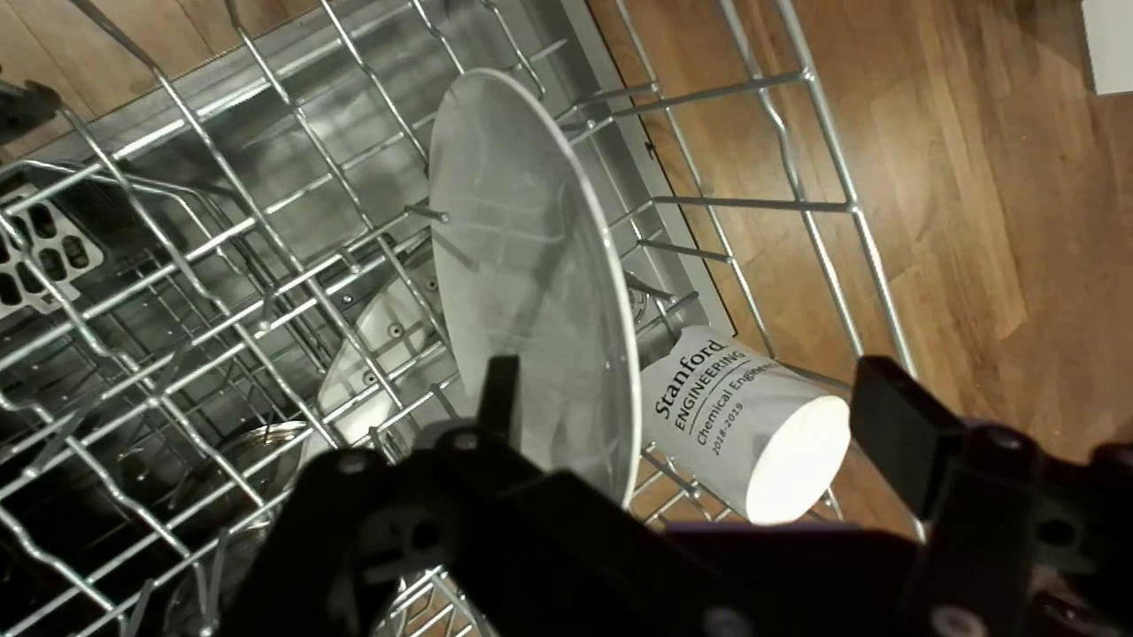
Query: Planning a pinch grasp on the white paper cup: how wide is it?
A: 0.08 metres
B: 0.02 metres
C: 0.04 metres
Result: A
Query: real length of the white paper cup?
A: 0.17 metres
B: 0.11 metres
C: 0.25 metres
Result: B
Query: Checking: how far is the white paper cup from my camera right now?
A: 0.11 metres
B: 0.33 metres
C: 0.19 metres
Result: B
